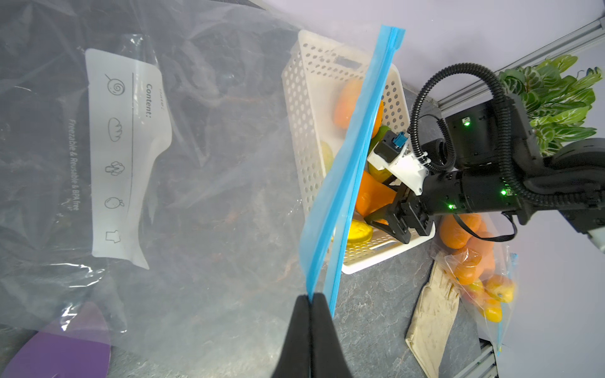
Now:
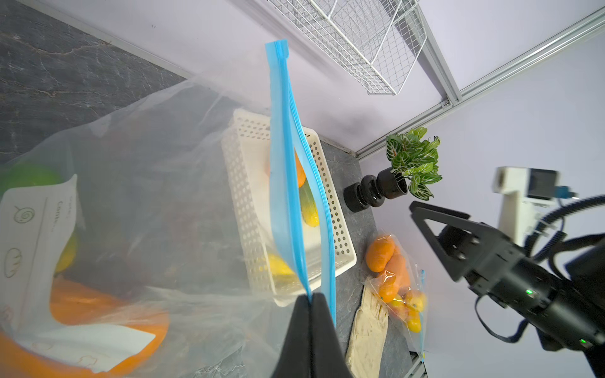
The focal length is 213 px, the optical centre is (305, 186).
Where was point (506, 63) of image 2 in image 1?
out of view
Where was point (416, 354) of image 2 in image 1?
[488, 343]
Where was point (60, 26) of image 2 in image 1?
out of view
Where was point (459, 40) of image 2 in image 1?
out of view
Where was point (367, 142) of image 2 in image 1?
[458, 87]
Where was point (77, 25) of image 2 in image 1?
out of view
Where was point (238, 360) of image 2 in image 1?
hidden
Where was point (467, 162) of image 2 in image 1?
out of view
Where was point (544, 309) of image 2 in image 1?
moved
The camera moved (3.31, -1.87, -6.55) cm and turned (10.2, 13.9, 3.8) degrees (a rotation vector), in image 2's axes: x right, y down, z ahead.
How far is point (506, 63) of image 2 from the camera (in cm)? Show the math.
Same point in image 1: out of view, so can't triangulate
Depth by eye ≈ 64.5 cm
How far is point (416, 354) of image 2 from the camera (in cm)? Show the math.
Same point in image 1: (488, 343)
Lens distortion: small, but non-square pixels can throw off triangulation
Depth by eye ≈ 70.2 cm
